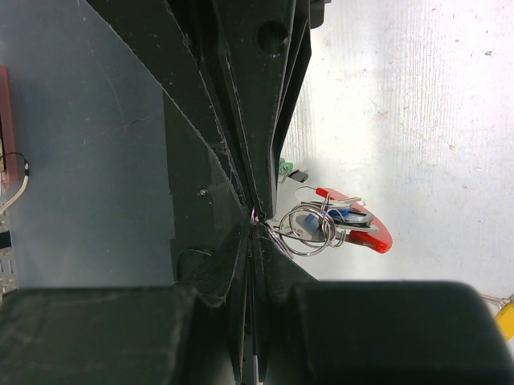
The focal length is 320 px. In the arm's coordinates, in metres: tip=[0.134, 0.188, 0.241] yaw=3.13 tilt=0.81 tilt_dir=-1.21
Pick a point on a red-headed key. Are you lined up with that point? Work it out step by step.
Red-headed key: pixel (372, 240)
Where the gripper would land if it went straight down: (324, 184)
Offset right in the image ≈ 0.055 m
Offset up in the image ≈ -0.005 m
Image right, in the arm's axes = (cos(yaw), sin(yaw)) = (cos(3.13), sin(3.13)) = (-1.000, 0.012)
Image up, in the arm's axes = (-sin(yaw), cos(yaw)) = (-0.012, -1.000)
Move = offset right × image right + offset up × image up = 0.055 × (-1.000, 0.012) + (-0.005) × (-0.012, -1.000) = (-0.055, 0.006) m
Target = tip + move = (0.134, 0.188) + (-0.055, 0.006) = (0.079, 0.194) m
Length of the move = √((-0.055)² + 0.006²) = 0.055 m
Lined up (within 0.02 m)? 0.055 ≥ 0.02, so no
